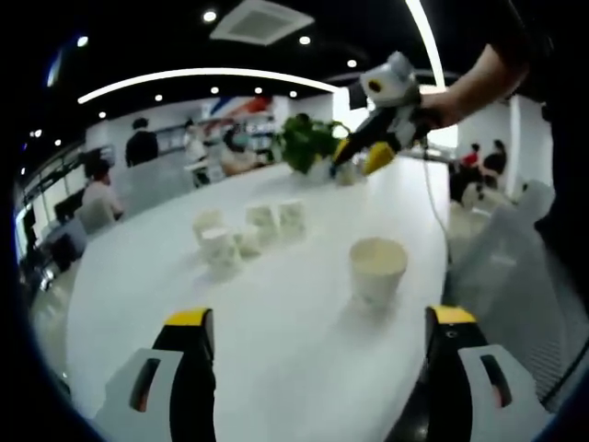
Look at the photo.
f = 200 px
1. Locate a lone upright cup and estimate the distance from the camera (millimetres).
(376,270), 203 millimeters
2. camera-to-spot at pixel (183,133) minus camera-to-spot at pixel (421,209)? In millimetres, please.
2983
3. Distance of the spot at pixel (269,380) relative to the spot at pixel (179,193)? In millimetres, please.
1108
